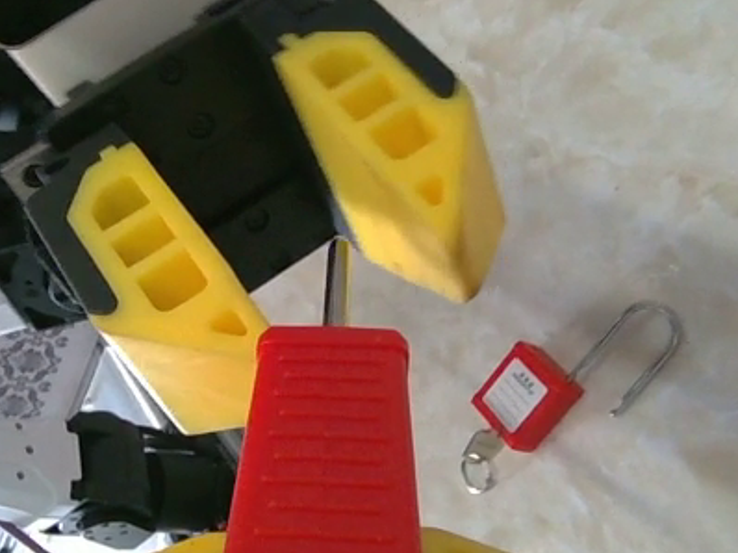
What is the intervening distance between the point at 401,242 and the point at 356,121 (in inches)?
1.01

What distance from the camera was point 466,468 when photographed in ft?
1.394

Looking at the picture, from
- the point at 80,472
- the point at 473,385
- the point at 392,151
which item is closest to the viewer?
the point at 392,151

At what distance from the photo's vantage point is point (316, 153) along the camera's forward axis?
0.561 ft

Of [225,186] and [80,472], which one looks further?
[80,472]

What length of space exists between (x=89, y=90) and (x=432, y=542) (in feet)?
0.408

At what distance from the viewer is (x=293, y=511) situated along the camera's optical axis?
7.3 centimetres

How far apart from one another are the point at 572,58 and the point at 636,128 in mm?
67

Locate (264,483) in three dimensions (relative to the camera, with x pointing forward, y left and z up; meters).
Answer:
(0.076, 0.011, -0.022)

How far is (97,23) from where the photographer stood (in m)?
0.154

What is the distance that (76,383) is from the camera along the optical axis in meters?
0.827

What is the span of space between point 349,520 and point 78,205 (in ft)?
0.316

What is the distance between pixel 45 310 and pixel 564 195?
0.281 meters

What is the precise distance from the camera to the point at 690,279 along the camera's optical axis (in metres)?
0.360

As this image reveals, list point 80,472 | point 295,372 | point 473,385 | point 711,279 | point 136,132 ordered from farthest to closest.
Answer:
point 80,472
point 473,385
point 711,279
point 136,132
point 295,372

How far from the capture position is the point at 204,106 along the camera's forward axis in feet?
0.556

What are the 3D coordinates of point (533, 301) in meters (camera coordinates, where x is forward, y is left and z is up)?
(0.419, -0.091, -0.014)

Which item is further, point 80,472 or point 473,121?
point 80,472

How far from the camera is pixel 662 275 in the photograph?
371mm

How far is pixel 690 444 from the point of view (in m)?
0.343

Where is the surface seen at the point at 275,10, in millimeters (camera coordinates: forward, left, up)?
(162, 21, 59)

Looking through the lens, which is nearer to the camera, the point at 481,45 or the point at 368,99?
the point at 368,99

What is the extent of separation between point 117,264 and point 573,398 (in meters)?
0.300
